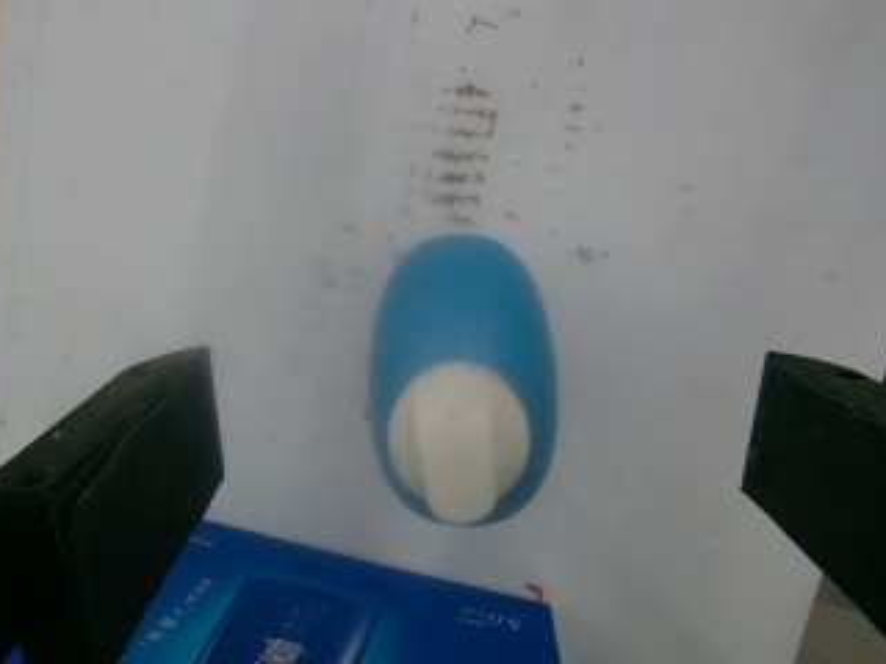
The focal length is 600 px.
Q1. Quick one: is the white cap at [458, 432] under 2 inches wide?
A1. yes

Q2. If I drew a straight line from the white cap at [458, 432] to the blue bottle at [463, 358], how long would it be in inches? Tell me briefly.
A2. Estimated: 0.8 inches.

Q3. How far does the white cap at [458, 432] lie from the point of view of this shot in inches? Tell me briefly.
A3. Roughly 5.3 inches.

